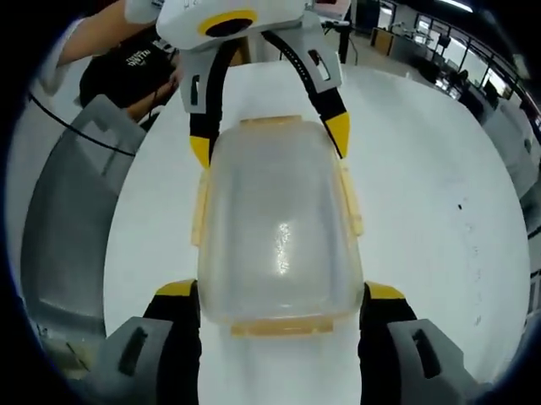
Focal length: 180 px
What's the depth to the point at [171, 256]? In cm, please.
Answer: 18
What's the depth to the point at [328, 221]? In cm, please.
Answer: 13
What's the depth to the point at [242, 345]? In cm, please.
Answer: 14
What's the depth to the point at [299, 52]? In cm, please.
Answer: 9
What's the depth to the point at [232, 215]? In cm, please.
Answer: 14
What's the depth to the point at [186, 211]? In cm, please.
Answer: 20
Say the depth of the point at [412, 195]. In cm, please.
Answer: 20
How far does the point at [328, 221] sit from the point at [242, 345]? In cm, please.
Answer: 15
